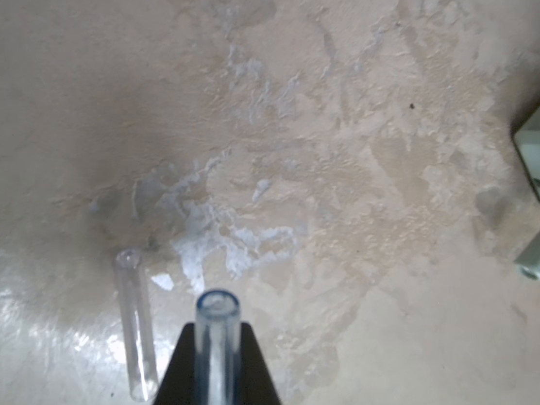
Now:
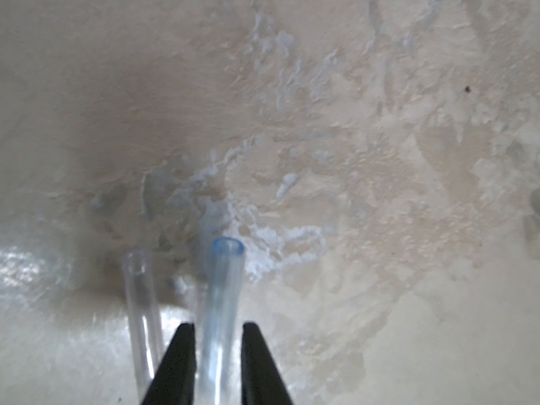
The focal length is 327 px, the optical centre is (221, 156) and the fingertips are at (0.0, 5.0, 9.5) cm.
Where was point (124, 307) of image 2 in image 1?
[117, 303]
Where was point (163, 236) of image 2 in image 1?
[152, 236]
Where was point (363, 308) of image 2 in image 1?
[334, 302]
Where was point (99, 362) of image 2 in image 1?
[94, 358]
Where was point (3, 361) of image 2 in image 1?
[4, 356]
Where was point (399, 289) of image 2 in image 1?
[365, 284]
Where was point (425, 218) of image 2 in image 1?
[384, 219]
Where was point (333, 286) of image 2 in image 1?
[306, 282]
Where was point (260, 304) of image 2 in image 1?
[240, 299]
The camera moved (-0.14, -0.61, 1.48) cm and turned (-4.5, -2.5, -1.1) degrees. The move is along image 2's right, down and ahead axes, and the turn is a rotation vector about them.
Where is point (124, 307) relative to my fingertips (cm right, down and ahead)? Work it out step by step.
Match in image 1: (117, 303)
Lens distortion: small
Corrected for the turn = (117, 303) rotated by (4.5, 2.5, 1.1) degrees = (133, 270)
Disparity in y = 270 - 307 = -37 px
Pixels from centre = 270 - 156 = 114 px
Depth = (focal length * move down - pixels from centre * move ahead) / disparity = (327 * (-0.61) - 114 * 1.48) / (-37) = (-199.47 - 168.72) / (-37) = -368.19 / (-37) = 10.0 cm
Right of the camera: about -3.0 cm
Down from the camera: about 4.3 cm
From the fingertips = (right, down, depth) - fingertips = (-3.0, 4.3, 10.0) - (0.0, 5.0, 9.5) = (-3.0, -0.7, 0.5) cm
Between the fingers? maybe
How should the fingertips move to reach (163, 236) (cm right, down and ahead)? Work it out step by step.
Match in image 1: (152, 236)
Lens distortion: small
Corrected for the turn = (152, 236) rotated by (4.5, 2.5, 1.1) degrees = (166, 208)
Disparity in y = 208 - 236 = -28 px
Pixels from centre = 208 - 156 = 52 px
Depth = (focal length * move down - pixels from centre * move ahead) / disparity = (327 * (-0.61) - 52 * 1.48) / (-28) = (-199.47 - 76.96) / (-28) = -276.43 / (-28) = 9.9 cm
Right of the camera = (x - centre x) * depth / focal length = (163 - 221) * 9.9 / 327 = -1.8 cm
Down from the camera = (y - centre y) * depth / focal length = (236 - 156) * 9.9 / 327 = 2.4 cm
From the fingertips = (right, down, depth) - fingertips = (-1.8, 2.4, 9.9) - (0.0, 5.0, 9.5) = (-1.8, -2.6, 0.4) cm
Between the fingers? no
